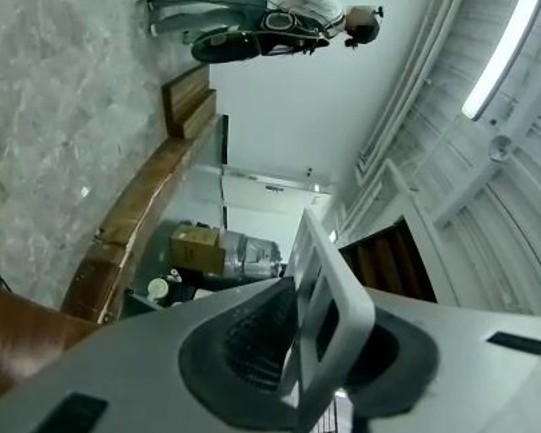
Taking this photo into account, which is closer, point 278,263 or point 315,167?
point 278,263

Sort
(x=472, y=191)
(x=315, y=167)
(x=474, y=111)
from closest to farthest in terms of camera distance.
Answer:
(x=474, y=111) < (x=472, y=191) < (x=315, y=167)

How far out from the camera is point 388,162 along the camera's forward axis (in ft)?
7.495

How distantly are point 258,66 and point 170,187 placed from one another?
5.786 feet

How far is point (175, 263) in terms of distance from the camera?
1.870 metres

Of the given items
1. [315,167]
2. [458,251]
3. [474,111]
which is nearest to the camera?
[474,111]

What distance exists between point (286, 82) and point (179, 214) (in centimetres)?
198.1

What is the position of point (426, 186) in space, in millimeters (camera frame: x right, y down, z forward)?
(1821, -299, 1927)

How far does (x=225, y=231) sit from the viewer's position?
7.748 feet

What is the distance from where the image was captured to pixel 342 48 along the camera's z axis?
5.759 feet

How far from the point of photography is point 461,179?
1.308m

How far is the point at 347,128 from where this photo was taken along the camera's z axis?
261.1 cm

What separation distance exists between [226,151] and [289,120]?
3.725 feet

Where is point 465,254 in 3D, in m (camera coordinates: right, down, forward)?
(1.782, 0.438, 1.391)

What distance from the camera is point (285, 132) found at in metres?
2.766

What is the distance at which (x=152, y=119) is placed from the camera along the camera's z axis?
4.858ft

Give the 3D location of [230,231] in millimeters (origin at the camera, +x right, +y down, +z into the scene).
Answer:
(-469, 184, 2393)

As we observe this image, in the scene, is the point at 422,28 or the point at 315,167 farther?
the point at 315,167

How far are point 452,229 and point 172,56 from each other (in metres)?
3.145

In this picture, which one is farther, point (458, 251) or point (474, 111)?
point (458, 251)

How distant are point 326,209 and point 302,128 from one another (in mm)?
1827

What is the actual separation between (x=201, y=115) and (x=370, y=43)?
219.1 centimetres

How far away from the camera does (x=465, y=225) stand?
1.414 m
